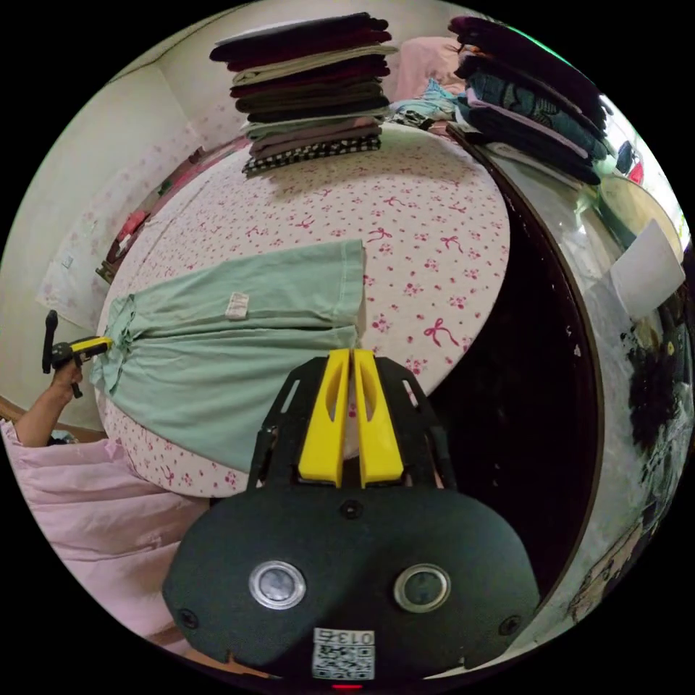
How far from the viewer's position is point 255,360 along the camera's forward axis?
19.7cm

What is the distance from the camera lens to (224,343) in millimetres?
210

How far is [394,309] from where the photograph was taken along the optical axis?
0.19 metres

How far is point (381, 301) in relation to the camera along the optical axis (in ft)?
0.65

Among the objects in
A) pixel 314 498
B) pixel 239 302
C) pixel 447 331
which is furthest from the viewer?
pixel 239 302

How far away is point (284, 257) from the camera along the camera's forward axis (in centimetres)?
23.3

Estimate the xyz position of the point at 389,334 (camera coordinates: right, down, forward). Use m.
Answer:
(0.039, -0.017, 0.186)

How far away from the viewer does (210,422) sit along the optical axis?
185 millimetres

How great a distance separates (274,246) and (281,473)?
28.7cm

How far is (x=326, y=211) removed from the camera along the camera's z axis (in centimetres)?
26.3

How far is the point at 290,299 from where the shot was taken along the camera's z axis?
20.9 cm

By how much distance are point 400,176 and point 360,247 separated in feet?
0.73

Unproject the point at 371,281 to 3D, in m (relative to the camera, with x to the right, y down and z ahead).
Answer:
(0.025, -0.077, 0.208)

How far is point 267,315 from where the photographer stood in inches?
8.18

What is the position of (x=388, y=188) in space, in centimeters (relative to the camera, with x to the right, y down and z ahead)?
(6.6, -26.8, 26.4)

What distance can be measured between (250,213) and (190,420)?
0.37 metres

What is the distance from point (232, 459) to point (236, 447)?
0.049 ft

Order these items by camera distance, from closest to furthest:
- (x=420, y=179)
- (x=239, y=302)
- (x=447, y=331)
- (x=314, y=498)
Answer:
1. (x=314, y=498)
2. (x=447, y=331)
3. (x=239, y=302)
4. (x=420, y=179)

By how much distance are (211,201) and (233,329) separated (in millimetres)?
490

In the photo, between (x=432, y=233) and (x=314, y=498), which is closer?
(x=314, y=498)

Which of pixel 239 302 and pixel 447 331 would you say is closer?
pixel 447 331

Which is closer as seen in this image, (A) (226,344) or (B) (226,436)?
(B) (226,436)

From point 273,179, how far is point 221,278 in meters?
0.31
